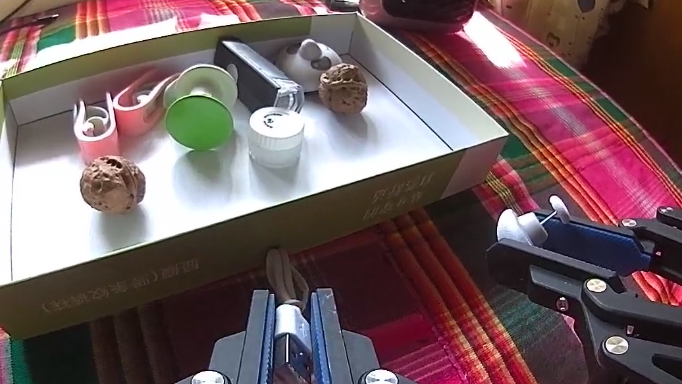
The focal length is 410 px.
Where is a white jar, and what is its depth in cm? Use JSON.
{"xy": [276, 136], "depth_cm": 18.7}
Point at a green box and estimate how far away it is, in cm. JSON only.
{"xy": [133, 284], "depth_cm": 13.0}
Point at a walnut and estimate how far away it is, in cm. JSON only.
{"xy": [112, 184], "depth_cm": 15.3}
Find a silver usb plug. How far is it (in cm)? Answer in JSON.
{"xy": [292, 343], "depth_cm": 10.4}
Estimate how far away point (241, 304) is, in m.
0.151
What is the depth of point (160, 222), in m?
0.171
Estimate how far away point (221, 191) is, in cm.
18.6
